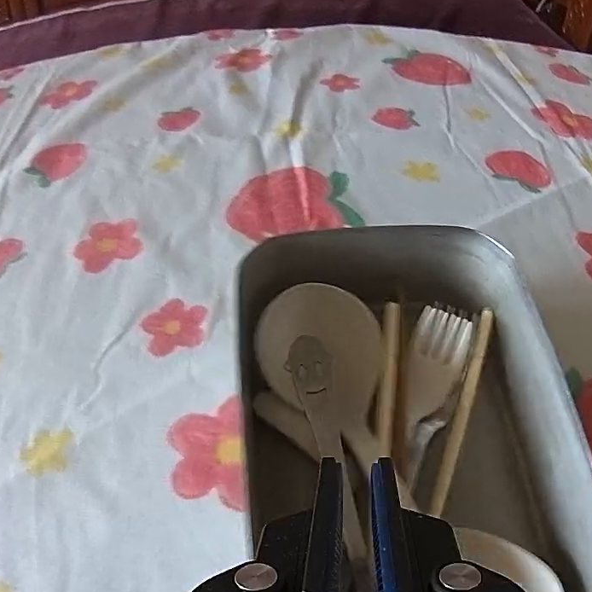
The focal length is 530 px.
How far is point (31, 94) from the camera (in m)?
0.398
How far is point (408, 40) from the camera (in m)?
0.484
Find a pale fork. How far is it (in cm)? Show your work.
Location: (441, 339)
Opposite edges: (402, 390), (455, 404)
Apparent span = sqrt((455 - 402)^2 + (404 - 390)^2) = 55 px
True span: about 2.6 cm
Depth = focal length * true span / apparent span = 530 * 2.6 / 55 = 25.1 cm
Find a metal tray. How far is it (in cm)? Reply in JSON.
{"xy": [526, 481], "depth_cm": 22.1}
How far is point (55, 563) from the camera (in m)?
0.182
